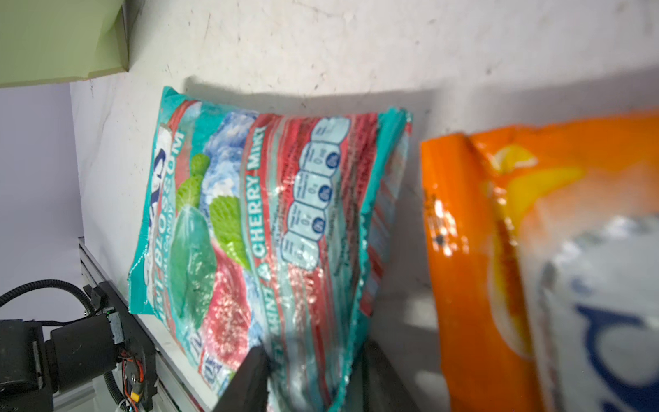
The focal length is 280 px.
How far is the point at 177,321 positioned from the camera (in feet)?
0.382

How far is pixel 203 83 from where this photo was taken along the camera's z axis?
0.148 meters

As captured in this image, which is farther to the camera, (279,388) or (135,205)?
(135,205)

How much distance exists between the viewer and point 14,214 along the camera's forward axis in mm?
453

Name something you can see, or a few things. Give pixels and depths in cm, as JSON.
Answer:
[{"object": "orange packet", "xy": [474, 259], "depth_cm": 5.5}]

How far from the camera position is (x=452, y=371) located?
0.063 m

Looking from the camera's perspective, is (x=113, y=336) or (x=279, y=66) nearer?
(x=279, y=66)

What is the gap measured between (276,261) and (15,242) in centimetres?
66.6

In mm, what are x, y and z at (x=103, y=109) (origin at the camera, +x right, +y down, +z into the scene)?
(-263, -105, 302)

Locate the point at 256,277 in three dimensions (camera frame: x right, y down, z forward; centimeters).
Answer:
(-2.3, 2.1, 8.6)

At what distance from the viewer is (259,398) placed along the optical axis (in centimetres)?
7.9

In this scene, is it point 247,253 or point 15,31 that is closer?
point 247,253

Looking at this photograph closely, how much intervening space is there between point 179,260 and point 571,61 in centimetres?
13.0

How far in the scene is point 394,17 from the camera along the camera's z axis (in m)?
0.078

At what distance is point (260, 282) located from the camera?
0.085m

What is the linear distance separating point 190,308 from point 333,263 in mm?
69

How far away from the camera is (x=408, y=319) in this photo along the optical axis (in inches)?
3.51

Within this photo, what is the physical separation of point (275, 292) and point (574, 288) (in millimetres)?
66
